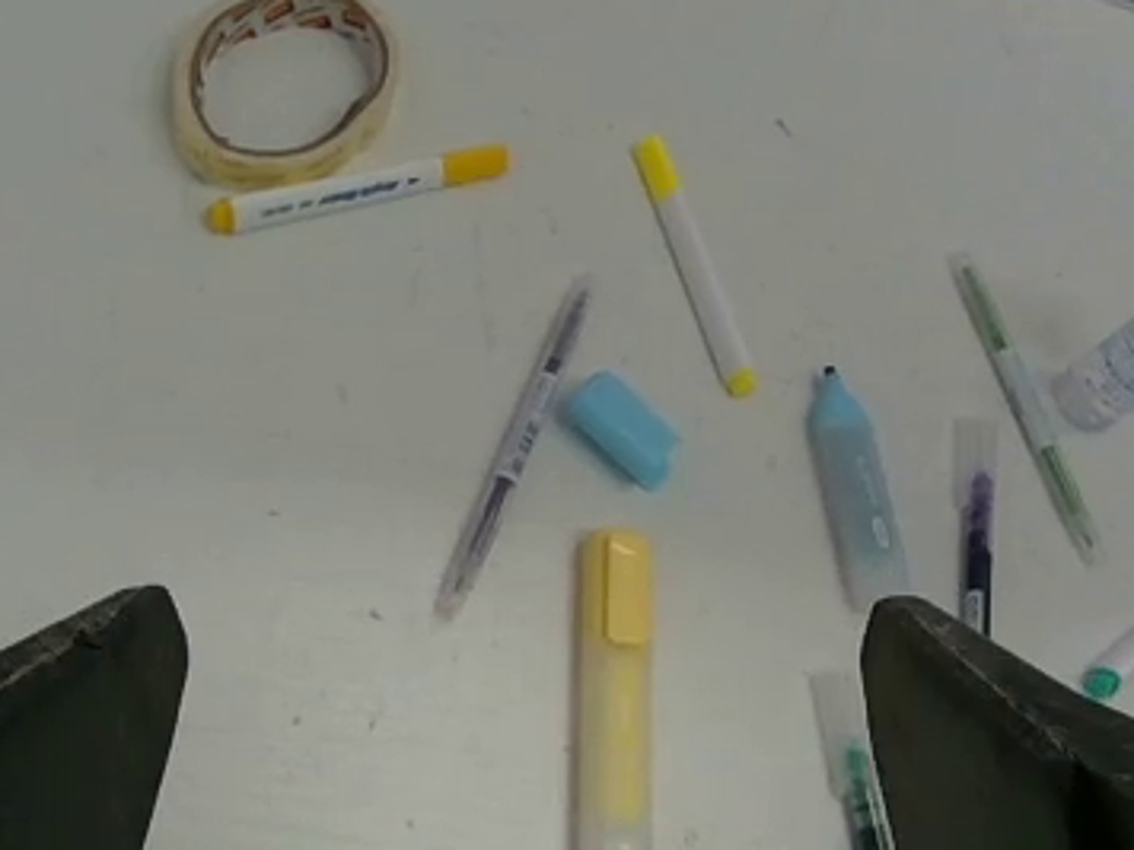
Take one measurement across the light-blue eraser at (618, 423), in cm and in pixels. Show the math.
Physical span ≈ 4.5 cm
Opposite edges: (579, 385), (667, 472)
Apparent span = √((667 − 579)² + (472 − 385)²) = 124 px
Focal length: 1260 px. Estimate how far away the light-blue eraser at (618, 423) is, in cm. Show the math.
Depth = focal length × physical span / apparent span = 1260 × 4.5 / 124 = 45.7 cm
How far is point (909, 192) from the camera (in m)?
0.584
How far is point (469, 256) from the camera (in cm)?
48.3
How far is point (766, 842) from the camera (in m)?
0.419
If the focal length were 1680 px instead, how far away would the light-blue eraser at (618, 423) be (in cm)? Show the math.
Depth = focal length × physical span / apparent span = 1680 × 4.5 / 124 = 61.0 cm
